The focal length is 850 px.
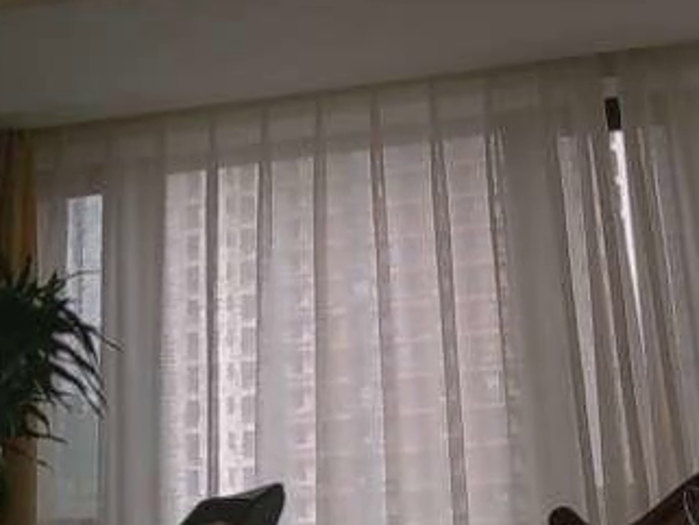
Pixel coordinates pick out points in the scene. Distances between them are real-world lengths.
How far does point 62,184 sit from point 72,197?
6.9 cm

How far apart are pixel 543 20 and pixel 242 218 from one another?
116.8 cm

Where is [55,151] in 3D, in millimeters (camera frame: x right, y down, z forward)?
(-1020, -386, 3138)

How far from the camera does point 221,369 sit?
2768 millimetres

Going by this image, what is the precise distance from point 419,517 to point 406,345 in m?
0.519

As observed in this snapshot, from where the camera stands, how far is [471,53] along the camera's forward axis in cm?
250.3

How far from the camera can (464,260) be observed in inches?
104.30

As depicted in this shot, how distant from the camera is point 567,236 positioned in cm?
259.0

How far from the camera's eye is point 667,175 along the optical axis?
257.6 cm

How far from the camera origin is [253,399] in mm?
2710

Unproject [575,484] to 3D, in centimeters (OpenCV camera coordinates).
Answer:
(65.5, 64.3, 238.5)

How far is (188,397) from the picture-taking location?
2.777 m

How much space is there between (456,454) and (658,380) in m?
0.636

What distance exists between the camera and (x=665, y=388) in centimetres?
239.4

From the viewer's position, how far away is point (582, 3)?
2223 mm

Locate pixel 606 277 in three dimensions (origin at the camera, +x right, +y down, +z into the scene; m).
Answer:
(0.782, 0.045, 2.527)

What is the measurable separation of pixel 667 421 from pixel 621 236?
580mm

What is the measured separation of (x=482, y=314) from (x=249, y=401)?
0.781m
